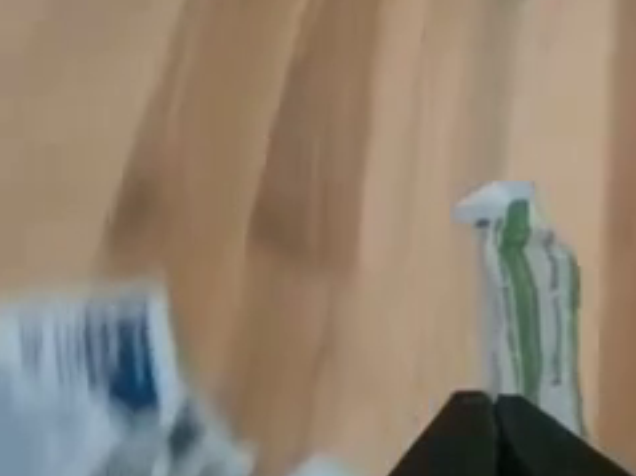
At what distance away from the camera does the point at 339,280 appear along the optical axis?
0.292 m

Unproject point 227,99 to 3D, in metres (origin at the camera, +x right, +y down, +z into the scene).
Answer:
(-0.031, -0.049, 0.314)

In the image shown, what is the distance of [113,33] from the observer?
31.6 cm

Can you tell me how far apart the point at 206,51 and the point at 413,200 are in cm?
9.2

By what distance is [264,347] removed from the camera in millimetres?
276

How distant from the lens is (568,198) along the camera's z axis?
1.083 ft

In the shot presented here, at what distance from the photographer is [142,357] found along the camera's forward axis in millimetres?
264

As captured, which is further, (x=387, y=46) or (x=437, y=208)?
(x=387, y=46)

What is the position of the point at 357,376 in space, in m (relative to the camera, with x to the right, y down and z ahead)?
(0.013, 0.045, 0.279)

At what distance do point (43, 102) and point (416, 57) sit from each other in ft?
0.457

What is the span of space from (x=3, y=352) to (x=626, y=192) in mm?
234

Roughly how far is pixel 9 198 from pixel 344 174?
0.362 feet

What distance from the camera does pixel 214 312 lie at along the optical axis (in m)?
0.278

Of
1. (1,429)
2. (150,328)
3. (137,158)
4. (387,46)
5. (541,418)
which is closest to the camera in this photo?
(541,418)

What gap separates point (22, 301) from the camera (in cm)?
26.5

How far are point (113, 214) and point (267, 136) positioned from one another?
0.200ft

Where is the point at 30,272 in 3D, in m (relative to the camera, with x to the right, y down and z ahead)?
(-0.086, 0.011, 0.271)

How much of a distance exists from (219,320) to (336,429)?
0.050 m

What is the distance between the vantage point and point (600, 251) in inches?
12.69

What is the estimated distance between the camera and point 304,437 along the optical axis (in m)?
0.266

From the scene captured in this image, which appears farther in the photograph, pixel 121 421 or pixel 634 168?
pixel 634 168

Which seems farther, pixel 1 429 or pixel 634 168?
pixel 634 168

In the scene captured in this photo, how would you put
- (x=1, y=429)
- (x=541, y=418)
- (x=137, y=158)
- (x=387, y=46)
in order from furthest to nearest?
(x=387, y=46) > (x=137, y=158) > (x=1, y=429) > (x=541, y=418)
